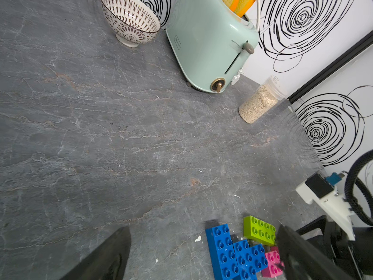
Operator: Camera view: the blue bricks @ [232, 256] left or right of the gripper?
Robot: The blue bricks @ [232, 256]? right.
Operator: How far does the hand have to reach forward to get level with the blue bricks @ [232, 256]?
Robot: 3.0 inches ahead.
